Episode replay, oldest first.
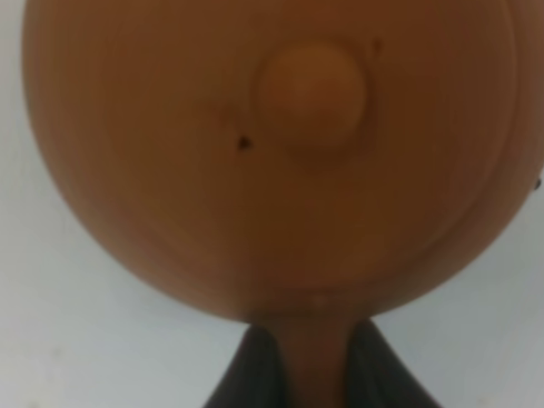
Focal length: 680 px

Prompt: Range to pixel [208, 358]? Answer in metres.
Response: 0.197 meters

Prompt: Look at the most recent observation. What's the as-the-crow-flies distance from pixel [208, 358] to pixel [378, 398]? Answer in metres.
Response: 0.114 meters

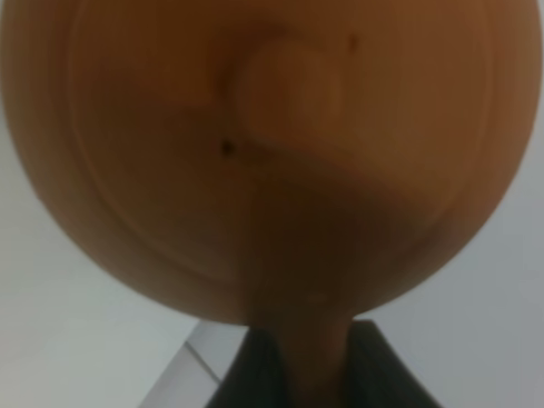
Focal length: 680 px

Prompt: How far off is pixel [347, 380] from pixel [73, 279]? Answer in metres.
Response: 0.200 meters

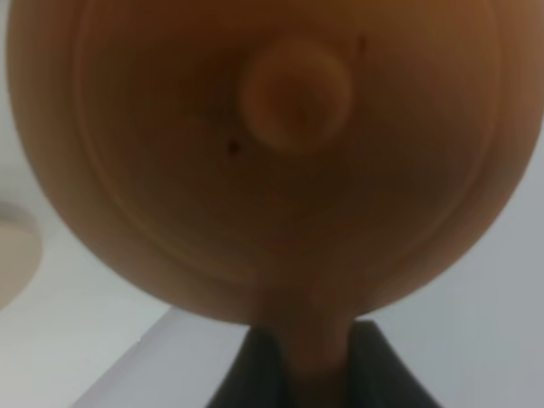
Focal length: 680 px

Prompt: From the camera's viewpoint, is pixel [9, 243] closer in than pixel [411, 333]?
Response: yes

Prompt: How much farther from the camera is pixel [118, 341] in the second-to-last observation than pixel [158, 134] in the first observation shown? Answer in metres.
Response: 0.203 meters

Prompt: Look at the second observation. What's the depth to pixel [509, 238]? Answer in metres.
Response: 0.424 meters

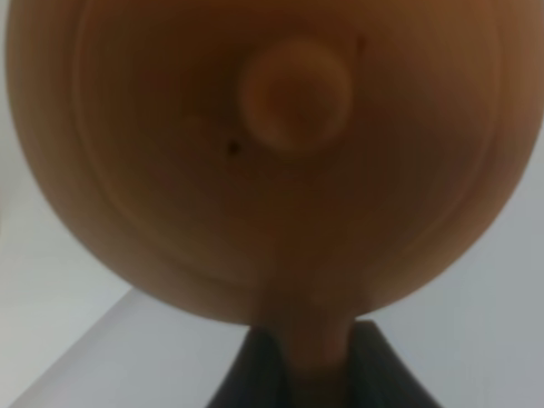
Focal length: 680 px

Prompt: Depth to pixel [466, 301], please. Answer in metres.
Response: 0.531 meters

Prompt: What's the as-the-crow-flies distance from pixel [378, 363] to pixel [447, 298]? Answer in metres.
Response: 0.456 meters

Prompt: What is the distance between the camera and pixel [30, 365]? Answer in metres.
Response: 0.573 meters

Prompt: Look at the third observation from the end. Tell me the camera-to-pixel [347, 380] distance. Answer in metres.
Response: 0.104 meters

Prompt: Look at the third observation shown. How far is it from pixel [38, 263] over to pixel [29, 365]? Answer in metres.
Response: 0.155 meters

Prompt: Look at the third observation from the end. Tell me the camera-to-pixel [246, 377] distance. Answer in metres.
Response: 0.097 meters

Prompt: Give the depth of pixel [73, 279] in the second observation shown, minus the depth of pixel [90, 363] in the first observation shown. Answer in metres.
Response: 0.087 meters

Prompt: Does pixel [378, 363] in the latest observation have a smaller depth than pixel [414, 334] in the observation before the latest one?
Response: yes

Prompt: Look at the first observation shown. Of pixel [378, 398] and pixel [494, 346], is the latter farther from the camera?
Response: yes

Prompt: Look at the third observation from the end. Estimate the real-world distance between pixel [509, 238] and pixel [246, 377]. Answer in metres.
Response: 0.360 meters

